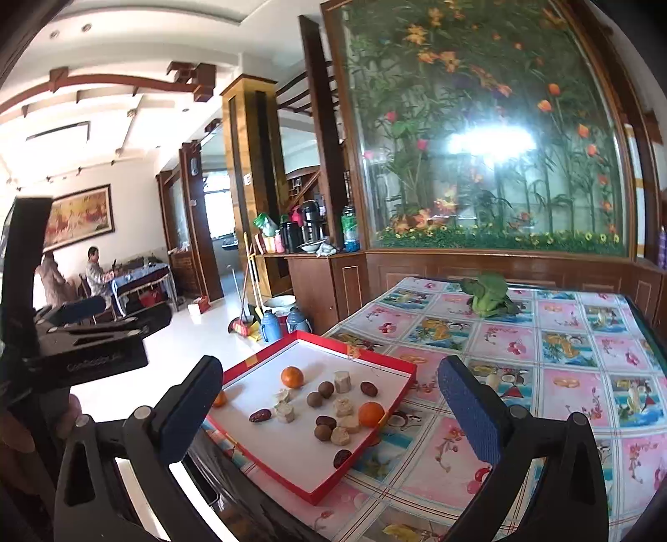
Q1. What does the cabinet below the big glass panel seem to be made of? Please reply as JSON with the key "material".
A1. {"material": "wood"}

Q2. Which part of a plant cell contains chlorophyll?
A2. The chloroplasts

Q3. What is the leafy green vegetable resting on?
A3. The table with the patterned tablecloth

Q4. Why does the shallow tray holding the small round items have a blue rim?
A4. The tray's rim is actually red, not blue.

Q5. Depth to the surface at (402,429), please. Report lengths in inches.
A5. About 10.9 inches.

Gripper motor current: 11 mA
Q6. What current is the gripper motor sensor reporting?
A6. The gripper motor current reads 11 mA.

